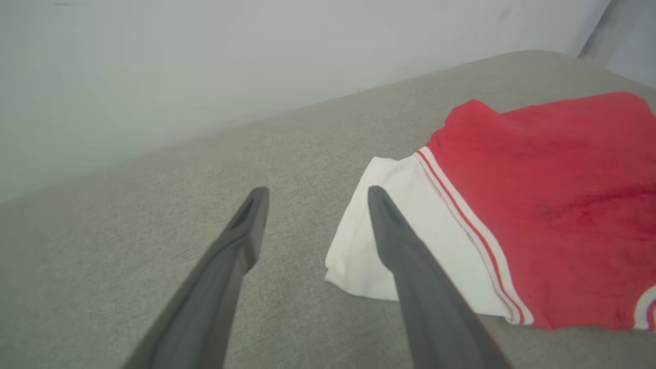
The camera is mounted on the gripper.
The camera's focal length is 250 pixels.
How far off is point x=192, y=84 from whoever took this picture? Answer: It's about 42.6 centimeters away.
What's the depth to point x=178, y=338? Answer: Roughly 5.3 centimeters from the viewpoint.
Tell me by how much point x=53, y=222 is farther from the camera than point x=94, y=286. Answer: Around 5.5 centimeters deeper.
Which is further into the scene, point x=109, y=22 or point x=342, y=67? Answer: I'd go with point x=342, y=67.
